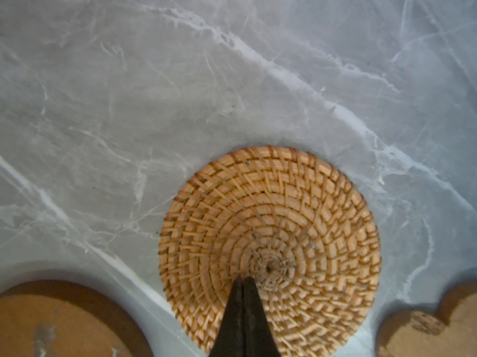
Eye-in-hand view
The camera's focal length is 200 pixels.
end effector lateral offset to the tan woven coaster at <270, 235> (centimeters)	1.3 right
remaining stroke from the jaw tips to the tan woven coaster at <270, 235> (centimeters)	1.2
